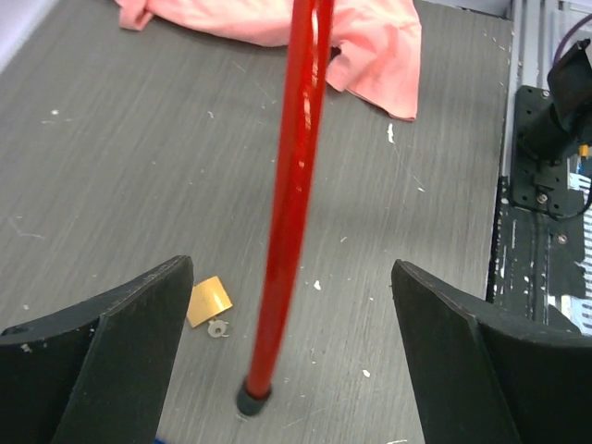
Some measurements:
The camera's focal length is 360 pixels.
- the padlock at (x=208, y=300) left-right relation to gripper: left
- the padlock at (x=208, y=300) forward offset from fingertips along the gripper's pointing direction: 4.0 in
